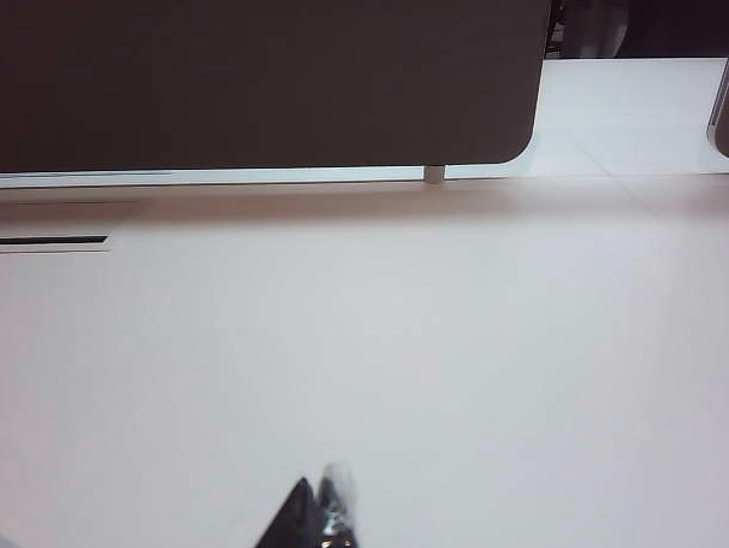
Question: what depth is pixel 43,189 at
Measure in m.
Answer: Approximately 0.625 m.

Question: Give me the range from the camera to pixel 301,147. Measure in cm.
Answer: Looks like 57.6 cm.

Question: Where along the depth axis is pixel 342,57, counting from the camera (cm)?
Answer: About 52.4 cm.

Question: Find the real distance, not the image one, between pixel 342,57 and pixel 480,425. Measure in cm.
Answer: Roughly 37.4 cm.

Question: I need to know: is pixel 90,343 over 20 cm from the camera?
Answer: yes

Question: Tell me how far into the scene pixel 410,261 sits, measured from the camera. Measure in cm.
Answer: Pixel 410,261 sits about 46.7 cm away.

